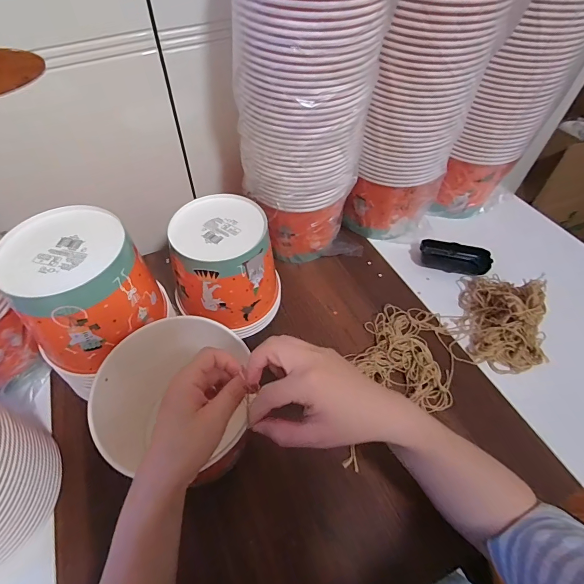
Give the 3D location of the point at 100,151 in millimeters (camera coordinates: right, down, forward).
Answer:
(-315, -232, 551)

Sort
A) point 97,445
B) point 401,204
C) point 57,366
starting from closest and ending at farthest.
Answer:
1. point 97,445
2. point 57,366
3. point 401,204

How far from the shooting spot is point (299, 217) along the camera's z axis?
0.534 meters

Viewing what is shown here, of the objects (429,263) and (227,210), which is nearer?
(227,210)

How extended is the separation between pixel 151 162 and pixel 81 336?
36.4 centimetres

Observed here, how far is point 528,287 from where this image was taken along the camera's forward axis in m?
0.522

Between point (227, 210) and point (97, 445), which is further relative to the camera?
point (227, 210)

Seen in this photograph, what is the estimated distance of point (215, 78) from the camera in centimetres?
47.8

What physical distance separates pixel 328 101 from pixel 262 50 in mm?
87

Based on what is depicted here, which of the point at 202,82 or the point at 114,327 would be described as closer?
the point at 114,327

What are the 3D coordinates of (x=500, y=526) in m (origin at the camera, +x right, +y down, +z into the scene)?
(0.180, 0.203, 0.335)

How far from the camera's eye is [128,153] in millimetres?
574

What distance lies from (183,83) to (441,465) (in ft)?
1.769

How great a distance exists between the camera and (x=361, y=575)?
1.282 ft

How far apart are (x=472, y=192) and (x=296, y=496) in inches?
22.63

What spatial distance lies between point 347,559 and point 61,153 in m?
0.659

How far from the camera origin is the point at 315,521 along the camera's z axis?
414mm

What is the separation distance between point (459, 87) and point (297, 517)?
0.545 metres

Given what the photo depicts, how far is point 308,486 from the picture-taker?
43.1cm

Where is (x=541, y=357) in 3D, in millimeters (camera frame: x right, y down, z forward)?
(346, 88, 528)

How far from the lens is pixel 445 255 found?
2.100 feet

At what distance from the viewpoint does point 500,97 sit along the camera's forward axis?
520 mm

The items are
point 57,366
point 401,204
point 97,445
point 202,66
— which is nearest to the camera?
point 97,445
